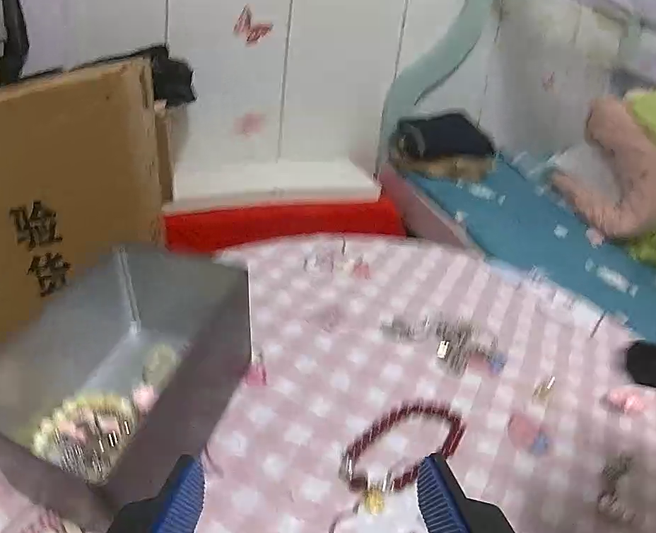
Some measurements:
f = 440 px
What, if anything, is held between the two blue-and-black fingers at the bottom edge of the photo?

Nothing appears to be held between the fingers.

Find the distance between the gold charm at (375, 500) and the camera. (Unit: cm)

18.8

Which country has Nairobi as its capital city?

Kenya

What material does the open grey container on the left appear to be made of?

It appears to be made of metal.

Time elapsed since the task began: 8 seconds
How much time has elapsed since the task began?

8 seconds

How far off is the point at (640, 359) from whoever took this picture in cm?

14.1

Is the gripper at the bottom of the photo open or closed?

Open

